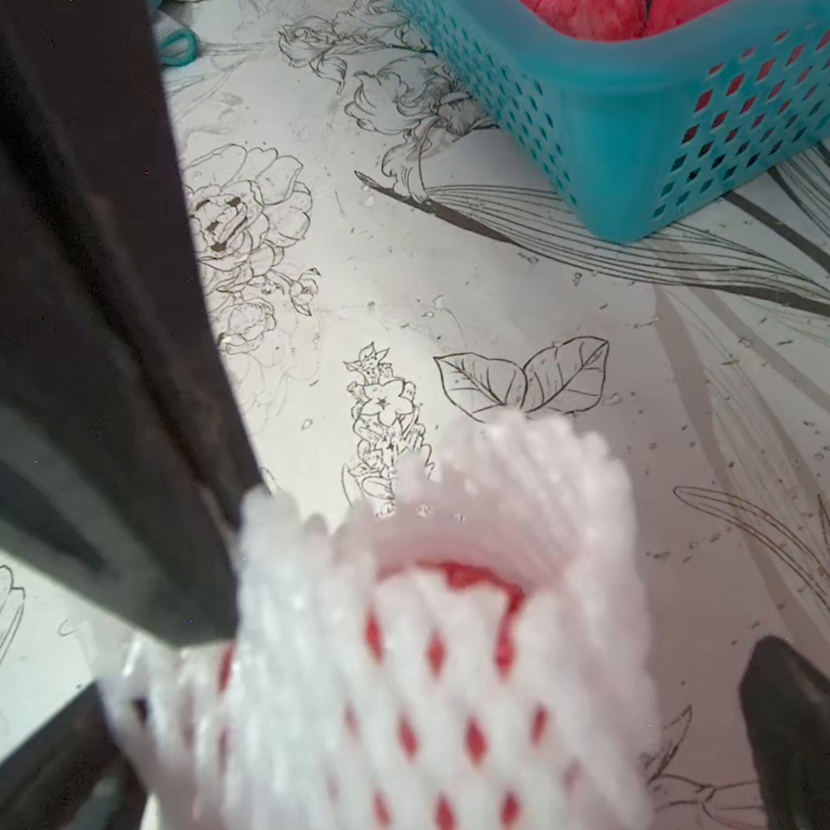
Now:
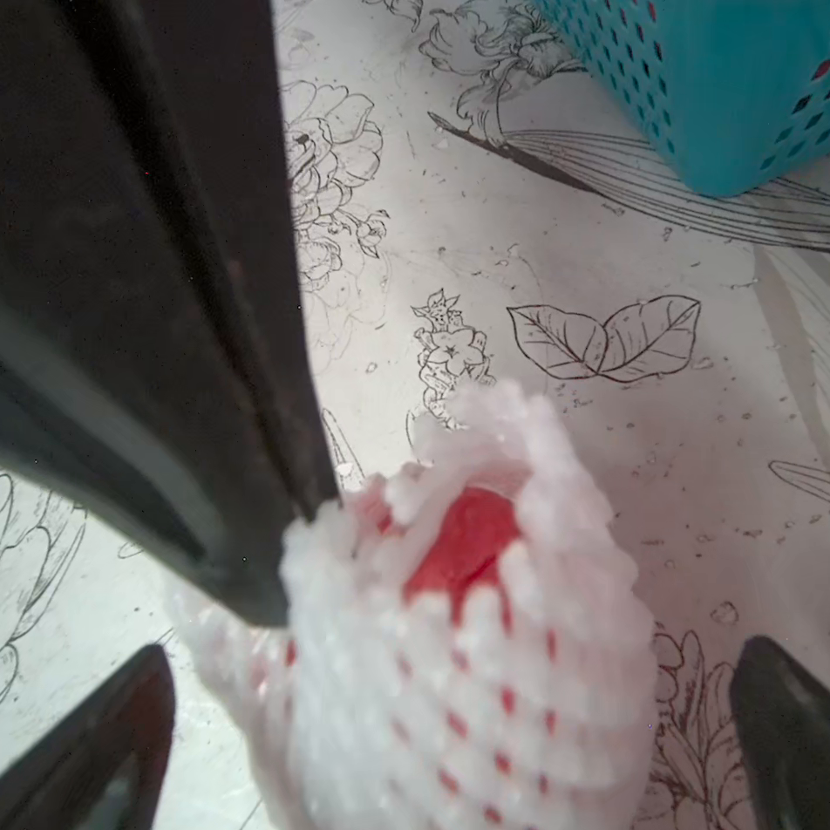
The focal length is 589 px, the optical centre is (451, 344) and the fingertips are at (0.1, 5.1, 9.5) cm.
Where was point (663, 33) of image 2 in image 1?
[551, 106]
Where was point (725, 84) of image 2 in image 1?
[608, 150]
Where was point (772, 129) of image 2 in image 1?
[656, 185]
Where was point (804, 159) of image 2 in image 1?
[692, 205]
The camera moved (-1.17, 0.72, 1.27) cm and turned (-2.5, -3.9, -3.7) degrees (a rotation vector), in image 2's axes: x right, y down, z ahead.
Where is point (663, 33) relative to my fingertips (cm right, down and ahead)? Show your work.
Match in image 1: (551, 106)
Lens distortion: small
With the camera's turn undone = (551, 106) rotated by (2.5, 3.9, 3.7) degrees = (612, 80)
Disparity in x = 612 - 663 = -51 px
Pixels from centre = 612 - 451 = 161 px
Depth = (focal length * move right - pixels from centre * move ahead) / disparity = (589 * (-1.17) - 161 * 1.27) / (-51) = (-689.13 - 204.47) / (-51) = -893.6 / (-51) = 17.5 cm
Right of the camera ≈ 6.3 cm
Down from the camera ≈ -8.6 cm
From the fingertips = (right, down, depth) - fingertips = (6.3, -8.6, 17.5) - (0.1, 5.1, 9.5) = (6.2, -13.7, 8.0) cm
Between the fingers? no
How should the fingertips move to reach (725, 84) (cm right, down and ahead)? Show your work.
Match in image 1: (608, 150)
Lens distortion: small
With the camera's turn undone = (608, 150) rotated by (2.5, 3.9, 3.7) degrees = (668, 129)
Disparity in x = 668 - 725 = -57 px
Pixels from centre = 668 - 451 = 217 px
Depth = (focal length * move right - pixels from centre * move ahead) / disparity = (589 * (-1.17) - 217 * 1.27) / (-57) = (-689.13 - 275.59) / (-57) = -964.72 / (-57) = 16.9 cm
Right of the camera ≈ 7.9 cm
Down from the camera ≈ -7.0 cm
From the fingertips = (right, down, depth) - fingertips = (7.9, -7.0, 16.9) - (0.1, 5.1, 9.5) = (7.8, -12.1, 7.4) cm
Between the fingers? no
